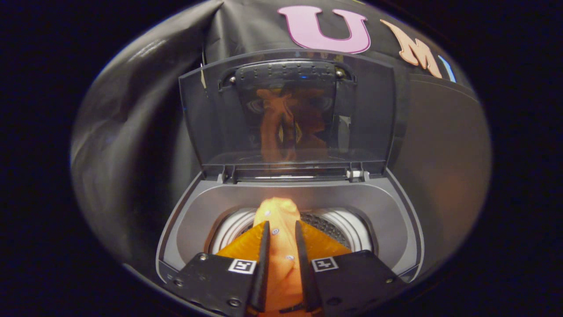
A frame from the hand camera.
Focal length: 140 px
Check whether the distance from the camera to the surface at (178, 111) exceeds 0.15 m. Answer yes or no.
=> Yes
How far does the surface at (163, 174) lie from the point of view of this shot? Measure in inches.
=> 11.3 in
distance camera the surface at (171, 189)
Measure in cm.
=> 31.8 cm
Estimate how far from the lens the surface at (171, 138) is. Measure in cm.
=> 29.1 cm
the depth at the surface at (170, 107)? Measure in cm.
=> 25.3 cm
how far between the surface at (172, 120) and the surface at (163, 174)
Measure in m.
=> 0.169 m
